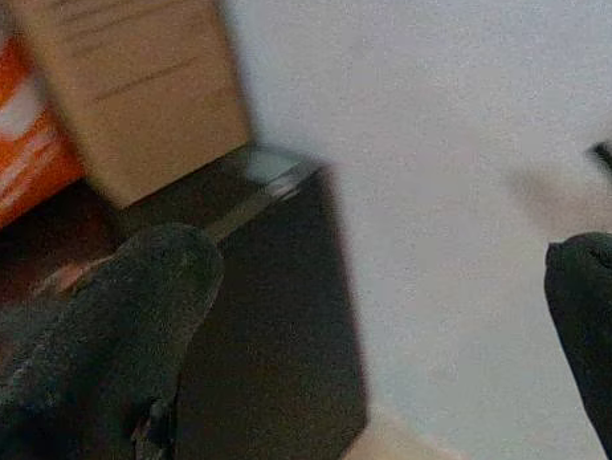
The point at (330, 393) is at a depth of 80.4 centimeters.
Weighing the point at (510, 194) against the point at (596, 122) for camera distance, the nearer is the point at (596, 122).
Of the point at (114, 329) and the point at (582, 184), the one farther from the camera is the point at (582, 184).
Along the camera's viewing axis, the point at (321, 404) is 79.6 centimeters out.
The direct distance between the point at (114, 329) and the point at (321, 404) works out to 77.0 centimeters.
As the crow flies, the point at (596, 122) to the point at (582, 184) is 5.7 centimeters.
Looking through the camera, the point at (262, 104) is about 65.2 centimeters away.
